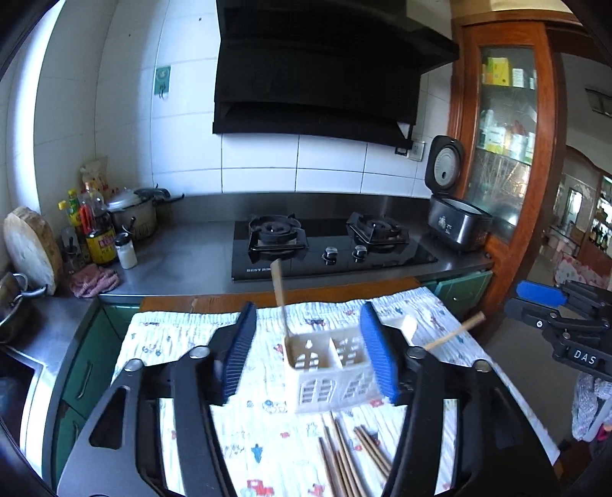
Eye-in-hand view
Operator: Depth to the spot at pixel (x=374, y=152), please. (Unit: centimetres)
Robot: 105cm
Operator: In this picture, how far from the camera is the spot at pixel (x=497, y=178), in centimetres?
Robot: 87cm
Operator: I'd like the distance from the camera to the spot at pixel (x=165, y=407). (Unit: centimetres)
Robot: 27cm
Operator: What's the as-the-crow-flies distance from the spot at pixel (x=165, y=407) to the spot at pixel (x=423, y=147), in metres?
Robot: 1.43m
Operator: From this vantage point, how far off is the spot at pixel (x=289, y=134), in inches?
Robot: 36in
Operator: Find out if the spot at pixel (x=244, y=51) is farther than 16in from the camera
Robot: Yes
